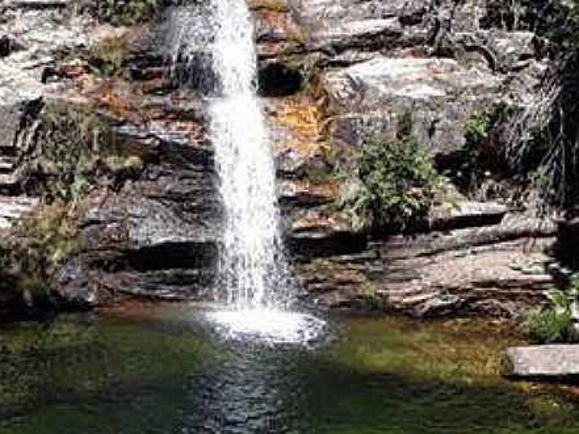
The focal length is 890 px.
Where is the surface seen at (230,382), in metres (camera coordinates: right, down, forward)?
(-0.65, 1.83, 9.76)

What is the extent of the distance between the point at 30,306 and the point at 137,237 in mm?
1846

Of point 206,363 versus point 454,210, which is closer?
point 206,363

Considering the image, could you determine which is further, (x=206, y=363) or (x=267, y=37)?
(x=267, y=37)

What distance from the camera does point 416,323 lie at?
1230 cm

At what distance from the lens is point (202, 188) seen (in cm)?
1366

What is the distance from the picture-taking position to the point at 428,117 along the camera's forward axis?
46.4ft

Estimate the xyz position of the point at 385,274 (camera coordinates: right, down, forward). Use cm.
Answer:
(140, 85, 1311)

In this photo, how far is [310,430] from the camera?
860cm

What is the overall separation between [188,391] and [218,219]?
14.7ft

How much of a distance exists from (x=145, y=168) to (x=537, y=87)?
618 cm

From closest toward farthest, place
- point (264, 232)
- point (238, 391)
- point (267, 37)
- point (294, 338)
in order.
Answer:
point (238, 391) → point (294, 338) → point (264, 232) → point (267, 37)

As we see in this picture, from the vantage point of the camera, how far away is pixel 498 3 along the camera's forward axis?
1760 cm

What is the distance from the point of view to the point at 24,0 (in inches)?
662

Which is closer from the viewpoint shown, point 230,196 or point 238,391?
point 238,391

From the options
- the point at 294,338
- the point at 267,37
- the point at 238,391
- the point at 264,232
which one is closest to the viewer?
the point at 238,391

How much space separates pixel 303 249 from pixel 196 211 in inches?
68.3

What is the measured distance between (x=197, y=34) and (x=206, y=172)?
3.04 m

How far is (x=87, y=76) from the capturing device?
1525 centimetres

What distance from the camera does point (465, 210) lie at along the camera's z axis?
527 inches

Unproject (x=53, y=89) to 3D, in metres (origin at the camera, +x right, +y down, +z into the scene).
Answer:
(-3.94, -2.12, 14.69)

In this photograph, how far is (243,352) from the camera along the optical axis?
10.8 m

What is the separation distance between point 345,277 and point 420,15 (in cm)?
633
